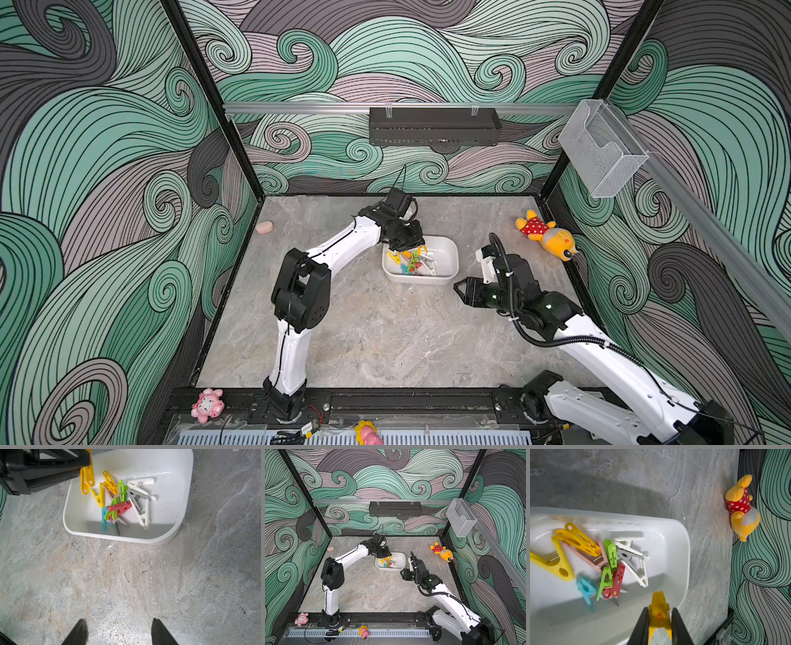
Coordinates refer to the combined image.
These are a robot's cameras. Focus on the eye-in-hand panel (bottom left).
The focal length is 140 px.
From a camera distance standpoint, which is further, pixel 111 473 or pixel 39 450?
pixel 111 473

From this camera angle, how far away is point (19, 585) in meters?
0.39

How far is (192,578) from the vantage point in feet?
0.77

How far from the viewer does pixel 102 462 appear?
0.978ft

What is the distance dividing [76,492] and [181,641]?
33.7 cm

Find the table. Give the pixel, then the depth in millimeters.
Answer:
(107, 576), 286 millimeters

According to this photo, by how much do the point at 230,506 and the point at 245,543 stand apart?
5.9cm

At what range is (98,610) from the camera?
27.7 centimetres

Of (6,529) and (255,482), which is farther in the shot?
(6,529)

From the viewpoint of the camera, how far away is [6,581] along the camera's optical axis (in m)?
0.42

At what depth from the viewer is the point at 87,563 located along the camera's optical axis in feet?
1.02

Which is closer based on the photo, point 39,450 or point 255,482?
point 39,450

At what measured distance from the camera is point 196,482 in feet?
0.86

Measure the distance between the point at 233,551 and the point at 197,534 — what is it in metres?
0.05

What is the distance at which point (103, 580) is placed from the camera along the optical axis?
0.29 meters

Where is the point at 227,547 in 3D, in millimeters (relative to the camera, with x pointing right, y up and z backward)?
(146, -1, -227)

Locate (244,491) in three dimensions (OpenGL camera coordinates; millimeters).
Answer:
(176, 81, -236)

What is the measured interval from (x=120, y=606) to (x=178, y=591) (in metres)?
0.11
